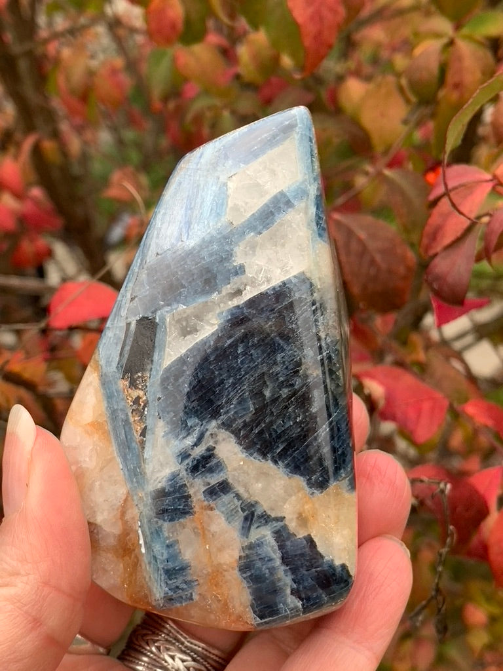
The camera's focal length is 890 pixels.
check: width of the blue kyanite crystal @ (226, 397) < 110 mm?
Yes.
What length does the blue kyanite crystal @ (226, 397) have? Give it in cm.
10.8 cm, roughly.
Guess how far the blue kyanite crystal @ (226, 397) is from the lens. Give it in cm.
Maybe 19.2 cm.
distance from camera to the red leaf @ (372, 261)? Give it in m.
Around 0.216 m.
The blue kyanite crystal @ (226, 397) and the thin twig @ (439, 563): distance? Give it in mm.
Around 67 mm.
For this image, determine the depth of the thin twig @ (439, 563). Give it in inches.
Depth: 8.3 in.
